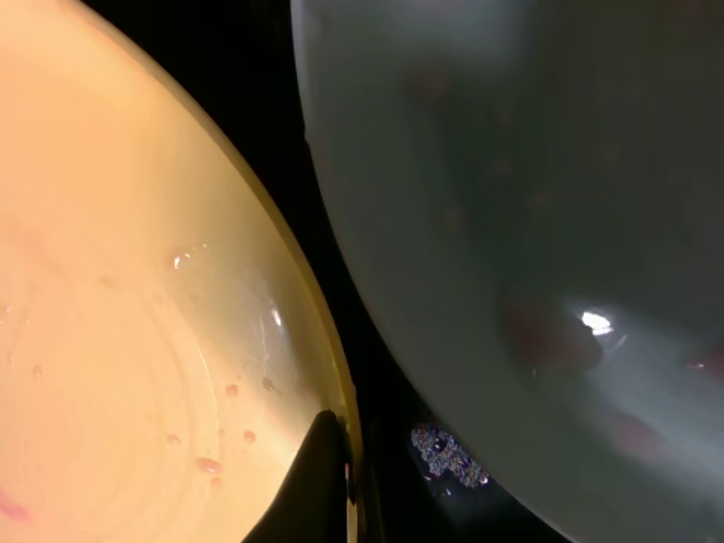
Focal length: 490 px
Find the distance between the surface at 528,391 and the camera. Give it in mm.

88

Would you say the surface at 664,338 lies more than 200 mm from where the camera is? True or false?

false

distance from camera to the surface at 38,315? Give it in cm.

10.6

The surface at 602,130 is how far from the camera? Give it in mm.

80

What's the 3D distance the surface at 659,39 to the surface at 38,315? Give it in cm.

13.0

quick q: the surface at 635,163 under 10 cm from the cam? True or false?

true

